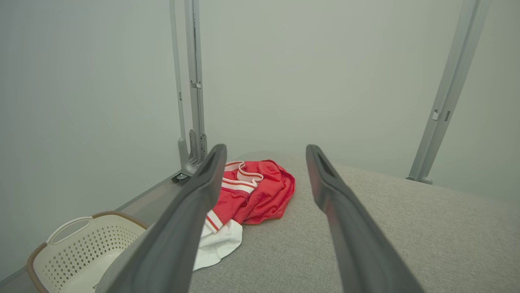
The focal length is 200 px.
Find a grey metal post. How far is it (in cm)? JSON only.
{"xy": [430, 136], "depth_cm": 69.1}
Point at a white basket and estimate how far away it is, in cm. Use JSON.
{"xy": [69, 261], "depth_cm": 53.4}
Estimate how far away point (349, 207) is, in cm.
7.1
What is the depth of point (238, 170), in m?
0.404
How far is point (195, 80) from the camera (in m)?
0.966
